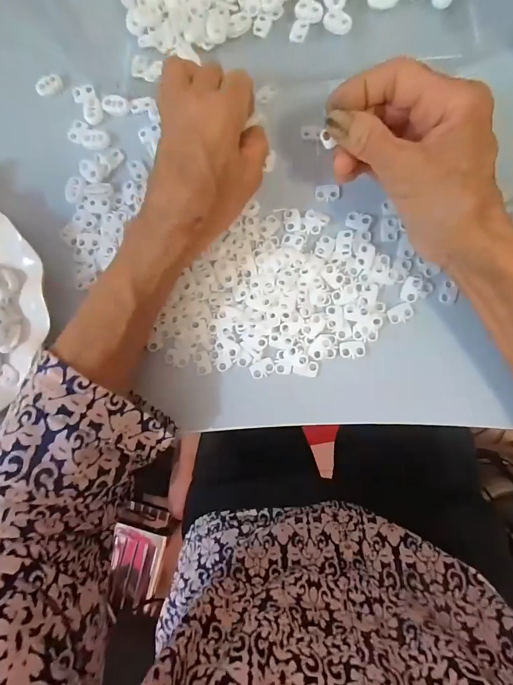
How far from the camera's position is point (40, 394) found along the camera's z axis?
21.7 centimetres

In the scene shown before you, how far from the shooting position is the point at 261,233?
278 mm

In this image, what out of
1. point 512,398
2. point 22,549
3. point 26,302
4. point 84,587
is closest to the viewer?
point 22,549

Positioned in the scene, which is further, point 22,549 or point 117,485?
point 117,485

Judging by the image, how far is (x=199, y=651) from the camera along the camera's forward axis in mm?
245

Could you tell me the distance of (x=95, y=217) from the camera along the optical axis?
28.8 centimetres

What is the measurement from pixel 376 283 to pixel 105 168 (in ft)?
0.747

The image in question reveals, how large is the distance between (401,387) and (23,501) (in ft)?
0.875

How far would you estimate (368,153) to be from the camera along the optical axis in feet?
0.685

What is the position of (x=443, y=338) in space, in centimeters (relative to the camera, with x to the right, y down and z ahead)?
(13.8, -0.3, 26.9)

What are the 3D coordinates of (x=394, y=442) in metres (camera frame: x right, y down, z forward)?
(0.189, 0.136, 0.500)

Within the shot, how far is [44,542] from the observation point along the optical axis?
0.215 m

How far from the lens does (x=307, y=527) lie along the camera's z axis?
0.355 m

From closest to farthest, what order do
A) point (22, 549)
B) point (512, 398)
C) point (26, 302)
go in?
point (22, 549), point (512, 398), point (26, 302)

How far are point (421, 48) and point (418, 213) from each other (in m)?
0.200

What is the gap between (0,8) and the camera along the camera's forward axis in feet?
1.055

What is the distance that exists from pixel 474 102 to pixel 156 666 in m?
0.358

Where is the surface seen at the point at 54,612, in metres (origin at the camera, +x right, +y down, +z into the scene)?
(-0.108, 0.145, 0.196)

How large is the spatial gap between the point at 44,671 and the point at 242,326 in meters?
0.212

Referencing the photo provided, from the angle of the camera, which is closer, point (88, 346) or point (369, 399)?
point (88, 346)

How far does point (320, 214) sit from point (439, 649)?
1.000 ft

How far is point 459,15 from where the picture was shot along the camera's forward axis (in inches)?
11.09

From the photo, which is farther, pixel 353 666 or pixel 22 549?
pixel 353 666
